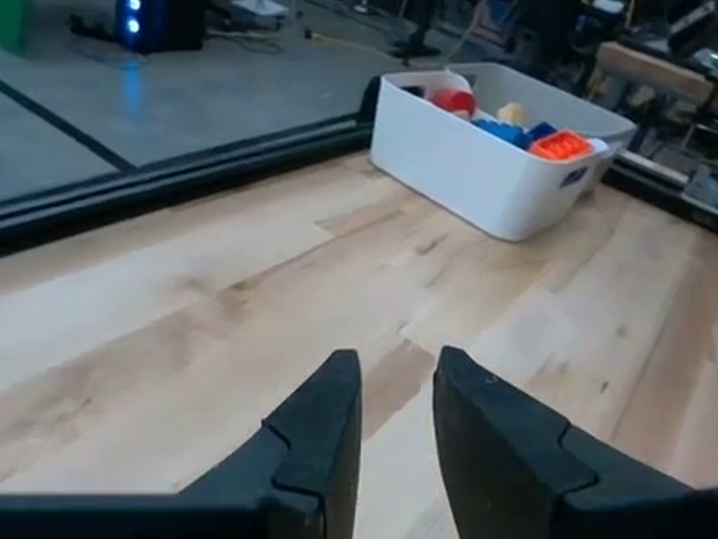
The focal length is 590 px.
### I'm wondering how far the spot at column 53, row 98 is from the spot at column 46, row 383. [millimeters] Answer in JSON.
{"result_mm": 2160}

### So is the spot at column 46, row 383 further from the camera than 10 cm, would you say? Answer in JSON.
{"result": true}

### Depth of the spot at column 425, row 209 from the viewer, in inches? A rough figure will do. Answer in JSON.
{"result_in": 18}

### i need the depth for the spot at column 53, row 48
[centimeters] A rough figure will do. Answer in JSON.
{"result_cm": 246}

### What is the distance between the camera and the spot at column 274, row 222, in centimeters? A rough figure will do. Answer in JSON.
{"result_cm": 40}

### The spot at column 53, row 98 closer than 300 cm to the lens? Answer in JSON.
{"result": true}

